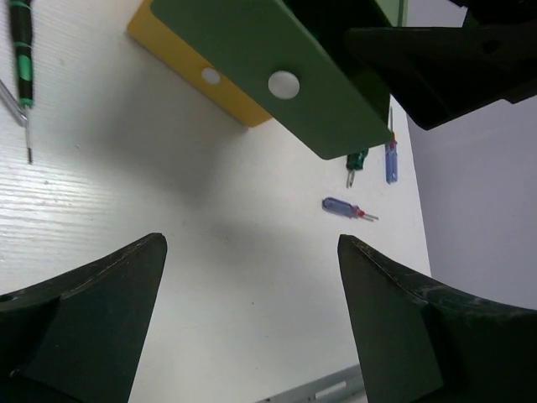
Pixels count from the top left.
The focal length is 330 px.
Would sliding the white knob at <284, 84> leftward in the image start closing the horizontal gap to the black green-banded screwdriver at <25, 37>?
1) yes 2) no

1

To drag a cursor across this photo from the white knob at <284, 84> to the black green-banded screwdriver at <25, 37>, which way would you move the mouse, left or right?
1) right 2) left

2

